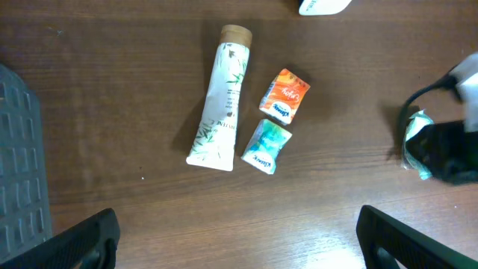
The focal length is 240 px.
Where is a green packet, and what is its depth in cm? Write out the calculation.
Pixel: (269, 139)
Endpoints: (256, 167), (277, 125)
Span in the image = √((277 − 256)² + (167 − 125)²) = 47 px
Physical span ≈ 7.3 cm
Depth = focal length × physical span / span in the image = 240 × 7.3 / 47 = 37.3 cm
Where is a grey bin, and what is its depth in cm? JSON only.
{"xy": [25, 219], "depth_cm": 26.3}
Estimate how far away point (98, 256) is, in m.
0.09
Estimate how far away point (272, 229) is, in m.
0.40
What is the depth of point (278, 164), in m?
0.40
